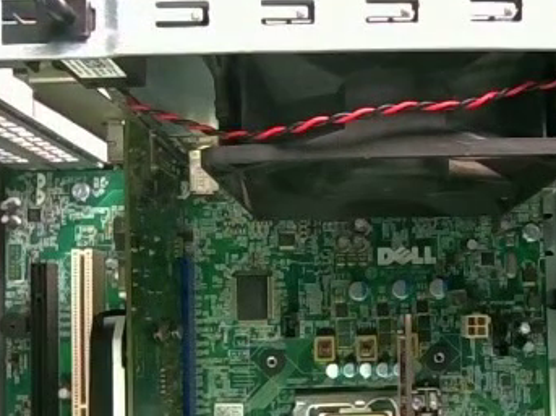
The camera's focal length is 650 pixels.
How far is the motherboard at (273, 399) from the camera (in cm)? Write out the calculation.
True size ~ 24.2 cm
Edges: (7, 399), (547, 399)
Size in pixels = 547 - 7 = 540 px
Depth = focal length * true size / size in pixels = 650 * 24.2 / 540 = 29.1 cm
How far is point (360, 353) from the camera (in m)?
0.283
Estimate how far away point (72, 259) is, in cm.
27.7
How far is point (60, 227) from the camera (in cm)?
28.9
